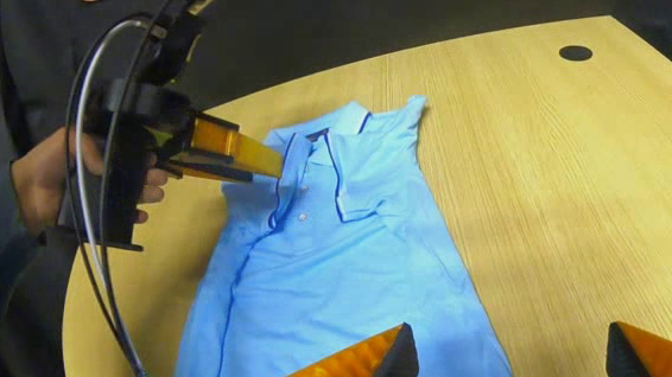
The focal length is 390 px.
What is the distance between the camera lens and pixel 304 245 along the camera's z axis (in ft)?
1.231

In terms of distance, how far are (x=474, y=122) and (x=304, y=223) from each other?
9.25 inches

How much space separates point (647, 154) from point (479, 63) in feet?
1.038

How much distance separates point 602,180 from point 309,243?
292 millimetres

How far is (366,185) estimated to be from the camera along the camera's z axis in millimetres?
389

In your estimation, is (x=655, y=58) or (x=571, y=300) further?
(x=655, y=58)

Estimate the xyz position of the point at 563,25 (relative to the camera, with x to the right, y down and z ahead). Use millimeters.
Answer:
(373, -336, 526)

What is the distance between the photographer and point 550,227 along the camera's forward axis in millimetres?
282

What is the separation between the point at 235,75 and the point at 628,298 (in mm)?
718

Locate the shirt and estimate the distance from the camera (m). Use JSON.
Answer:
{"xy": [336, 280], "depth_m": 0.335}

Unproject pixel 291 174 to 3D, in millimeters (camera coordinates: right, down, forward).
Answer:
(-53, -17, 446)

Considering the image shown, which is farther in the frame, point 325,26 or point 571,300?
point 325,26

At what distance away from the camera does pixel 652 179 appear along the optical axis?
0.259m

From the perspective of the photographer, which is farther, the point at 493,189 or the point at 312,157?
the point at 312,157

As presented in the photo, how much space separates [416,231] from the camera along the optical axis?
0.325 m

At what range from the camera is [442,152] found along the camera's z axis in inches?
15.92

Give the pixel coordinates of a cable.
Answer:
(112, 315)

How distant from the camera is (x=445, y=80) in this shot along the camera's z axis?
0.516 m

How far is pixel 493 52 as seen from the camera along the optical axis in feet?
1.738
